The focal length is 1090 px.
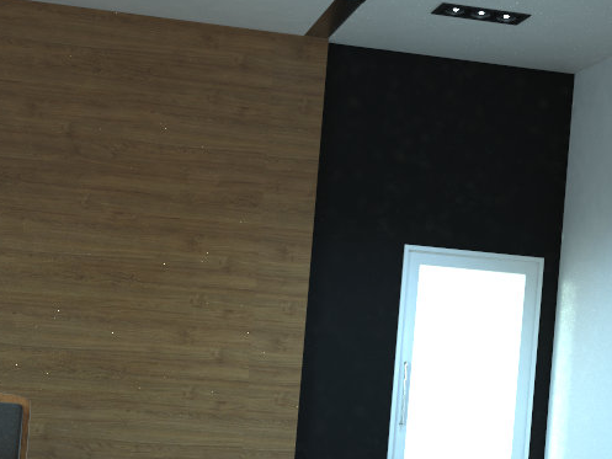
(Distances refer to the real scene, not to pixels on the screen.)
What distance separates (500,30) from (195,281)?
294cm

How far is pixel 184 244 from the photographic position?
331 inches

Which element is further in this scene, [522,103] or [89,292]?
[522,103]

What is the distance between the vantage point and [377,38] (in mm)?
8703

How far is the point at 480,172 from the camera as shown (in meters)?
9.11

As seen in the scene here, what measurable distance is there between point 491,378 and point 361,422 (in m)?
1.17

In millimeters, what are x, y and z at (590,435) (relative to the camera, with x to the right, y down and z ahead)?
(2159, 1566, 8334)

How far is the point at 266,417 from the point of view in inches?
332

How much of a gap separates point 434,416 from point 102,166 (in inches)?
131

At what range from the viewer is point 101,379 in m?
8.19

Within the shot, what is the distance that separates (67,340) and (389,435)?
268 cm

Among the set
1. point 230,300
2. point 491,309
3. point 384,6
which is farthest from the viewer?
point 491,309

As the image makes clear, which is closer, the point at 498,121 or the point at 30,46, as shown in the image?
the point at 30,46

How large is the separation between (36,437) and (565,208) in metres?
4.67

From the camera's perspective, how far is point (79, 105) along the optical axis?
832cm

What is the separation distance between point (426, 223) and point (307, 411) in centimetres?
181

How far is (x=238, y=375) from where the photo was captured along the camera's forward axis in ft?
27.6

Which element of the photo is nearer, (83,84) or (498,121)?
(83,84)

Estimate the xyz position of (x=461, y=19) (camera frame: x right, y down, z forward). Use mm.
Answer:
(1104, -1498, 8061)

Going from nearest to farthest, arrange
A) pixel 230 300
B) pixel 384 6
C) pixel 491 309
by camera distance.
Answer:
pixel 384 6, pixel 230 300, pixel 491 309

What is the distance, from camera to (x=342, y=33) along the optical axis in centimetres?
863

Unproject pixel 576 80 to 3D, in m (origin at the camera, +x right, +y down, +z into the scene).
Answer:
(2.23, -1.22, 9.31)

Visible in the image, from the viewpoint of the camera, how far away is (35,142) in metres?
8.22
